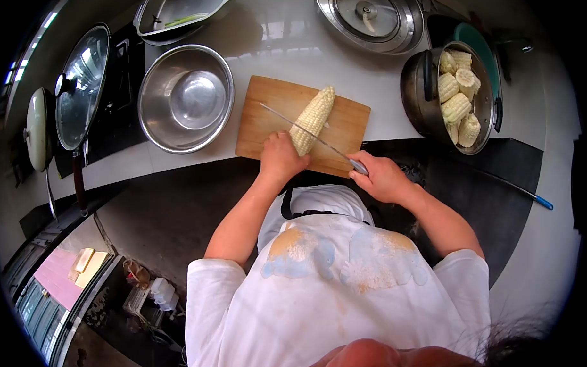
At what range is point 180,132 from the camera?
401 mm

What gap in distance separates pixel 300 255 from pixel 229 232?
0.504 ft

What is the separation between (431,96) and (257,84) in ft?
1.238

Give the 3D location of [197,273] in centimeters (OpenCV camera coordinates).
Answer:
(-15.8, 15.0, 27.3)

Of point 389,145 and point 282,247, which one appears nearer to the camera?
point 282,247

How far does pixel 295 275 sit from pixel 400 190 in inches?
8.76

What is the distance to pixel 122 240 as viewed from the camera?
4.969 ft

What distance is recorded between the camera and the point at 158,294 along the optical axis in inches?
54.75

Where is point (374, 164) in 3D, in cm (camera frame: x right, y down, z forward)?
(13.9, -3.2, 31.6)

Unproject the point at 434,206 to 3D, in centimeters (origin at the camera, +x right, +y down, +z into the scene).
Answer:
(23.9, 3.8, 27.0)

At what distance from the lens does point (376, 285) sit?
7.88 inches

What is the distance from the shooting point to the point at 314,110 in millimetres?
395

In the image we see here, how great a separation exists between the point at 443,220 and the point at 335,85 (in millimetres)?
398

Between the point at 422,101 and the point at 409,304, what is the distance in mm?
436

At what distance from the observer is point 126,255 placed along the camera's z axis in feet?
5.021

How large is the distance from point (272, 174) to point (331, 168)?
0.198 m

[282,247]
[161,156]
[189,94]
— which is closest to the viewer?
[282,247]

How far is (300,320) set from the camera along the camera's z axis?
0.555 ft

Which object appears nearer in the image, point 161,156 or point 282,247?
point 282,247

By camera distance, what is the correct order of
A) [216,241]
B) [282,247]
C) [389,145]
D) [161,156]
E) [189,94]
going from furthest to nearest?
[389,145] → [161,156] → [189,94] → [216,241] → [282,247]

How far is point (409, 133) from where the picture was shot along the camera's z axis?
0.490 m

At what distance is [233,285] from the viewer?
26.6cm
